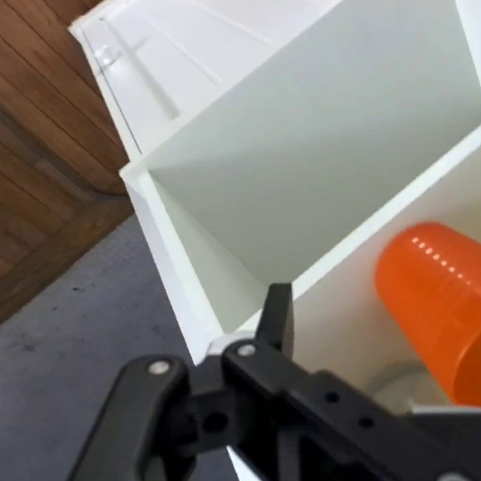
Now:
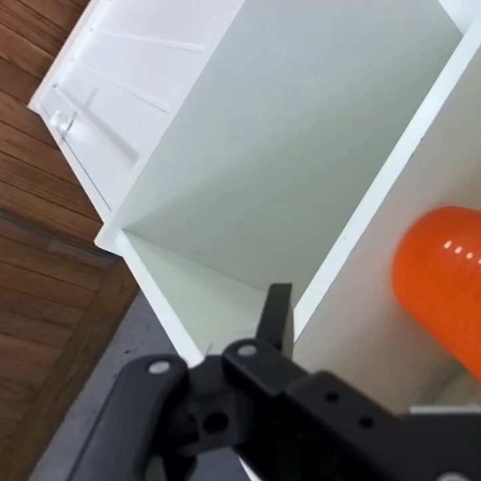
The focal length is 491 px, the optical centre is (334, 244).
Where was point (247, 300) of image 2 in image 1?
[235, 267]
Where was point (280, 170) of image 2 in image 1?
[299, 166]
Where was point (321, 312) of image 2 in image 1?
[322, 283]
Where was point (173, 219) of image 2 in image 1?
[195, 176]
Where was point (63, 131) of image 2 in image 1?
[103, 65]
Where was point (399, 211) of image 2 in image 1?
[406, 226]
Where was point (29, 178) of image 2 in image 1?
[42, 94]
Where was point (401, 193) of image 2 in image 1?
[412, 212]
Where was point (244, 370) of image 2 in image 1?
on the gripper
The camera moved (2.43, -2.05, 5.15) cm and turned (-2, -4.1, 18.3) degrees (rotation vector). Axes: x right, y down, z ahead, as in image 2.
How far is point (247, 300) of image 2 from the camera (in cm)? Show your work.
Same point in image 1: (235, 267)
Lens distortion: small
Corrected for the turn = (235, 267) rotated by (2, 4.1, -18.3) degrees = (280, 274)
Parallax in x = 280 − 247 = 33 px
Pixels from centre = 280 − 334 = -54 px
Depth = (focal length × move right − pixels from centre × move ahead) / parallax = (491 × 2.43 − (-54) × 5.15) / 33 = (1193.13 − (-278.1)) / 33 = 1471.23 / 33 = 44.6 cm
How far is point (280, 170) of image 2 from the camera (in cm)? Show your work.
Same point in image 1: (299, 166)
Lens distortion: small
Corrected for the turn = (299, 166) rotated by (2, 4.1, -18.3) degrees = (308, 158)
Parallax in x = 308 − 280 = 28 px
Pixels from centre = 308 − 334 = -26 px
Depth = (focal length × move right − pixels from centre × move ahead) / parallax = (491 × 2.43 − (-26) × 5.15) / 28 = (1193.13 − (-133.9)) / 28 = 1327.03 / 28 = 47.4 cm
